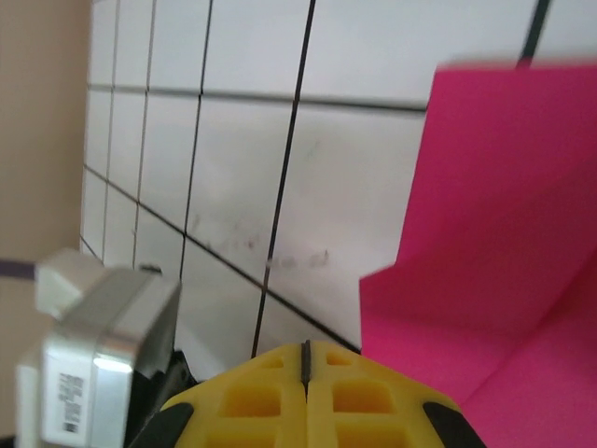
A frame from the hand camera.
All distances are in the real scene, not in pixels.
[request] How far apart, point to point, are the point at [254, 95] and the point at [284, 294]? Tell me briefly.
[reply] Straight line: 0.111 m.
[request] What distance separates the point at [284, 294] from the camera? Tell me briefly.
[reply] It's roughly 0.192 m from the lens.
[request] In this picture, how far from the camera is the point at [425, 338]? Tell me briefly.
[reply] It's roughly 0.129 m from the lens.
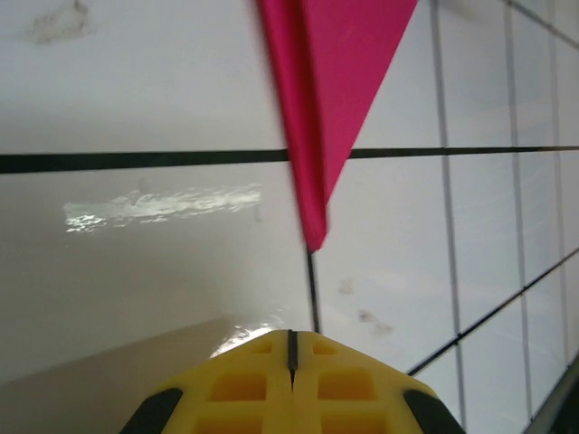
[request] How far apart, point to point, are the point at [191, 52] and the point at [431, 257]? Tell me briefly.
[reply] Straight line: 0.140 m.
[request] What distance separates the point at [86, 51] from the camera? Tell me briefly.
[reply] It's roughly 0.080 m from the lens.
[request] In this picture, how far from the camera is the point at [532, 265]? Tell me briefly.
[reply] It's roughly 0.268 m from the lens.
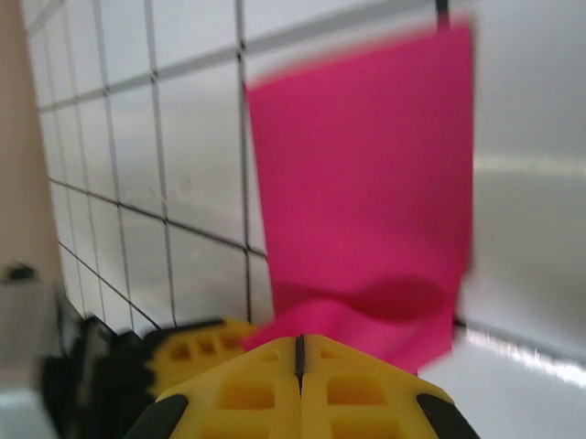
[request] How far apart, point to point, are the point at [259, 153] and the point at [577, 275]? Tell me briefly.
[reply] Straight line: 0.131 m.
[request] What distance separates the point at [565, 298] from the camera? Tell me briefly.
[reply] It's roughly 0.094 m from the lens.
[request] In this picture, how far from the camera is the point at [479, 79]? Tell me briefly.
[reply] It's roughly 0.100 m from the lens.
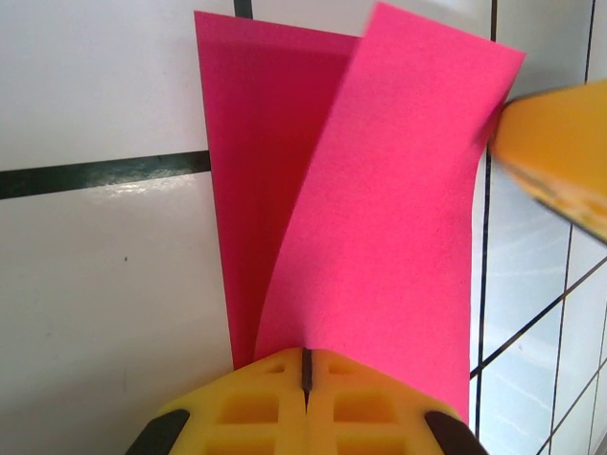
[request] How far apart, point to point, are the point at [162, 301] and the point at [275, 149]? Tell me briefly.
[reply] Straight line: 0.039 m.
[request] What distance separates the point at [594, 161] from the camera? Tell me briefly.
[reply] It's roughly 0.086 m from the lens.
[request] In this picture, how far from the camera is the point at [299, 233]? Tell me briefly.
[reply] It's roughly 0.088 m from the lens.
